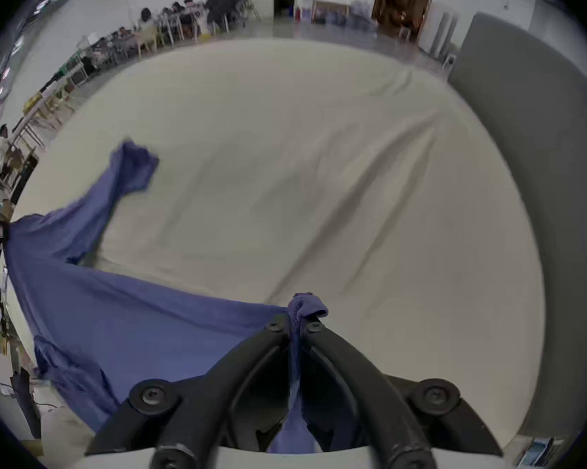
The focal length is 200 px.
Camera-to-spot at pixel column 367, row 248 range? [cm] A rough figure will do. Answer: Roughly 24 centimeters from the viewpoint.
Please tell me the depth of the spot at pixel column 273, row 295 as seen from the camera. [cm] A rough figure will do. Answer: 21 centimeters from the camera.
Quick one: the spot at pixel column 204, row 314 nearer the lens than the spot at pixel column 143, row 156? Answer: yes
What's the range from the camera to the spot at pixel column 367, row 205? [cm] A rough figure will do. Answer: Maybe 26 centimeters.
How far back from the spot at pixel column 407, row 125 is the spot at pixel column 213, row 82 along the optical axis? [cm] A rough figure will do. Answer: About 6 centimeters.
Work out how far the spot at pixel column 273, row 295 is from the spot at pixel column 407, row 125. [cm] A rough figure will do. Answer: ~44 centimeters
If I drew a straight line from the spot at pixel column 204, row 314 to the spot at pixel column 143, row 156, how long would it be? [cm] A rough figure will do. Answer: Roughly 29 centimeters in a straight line.
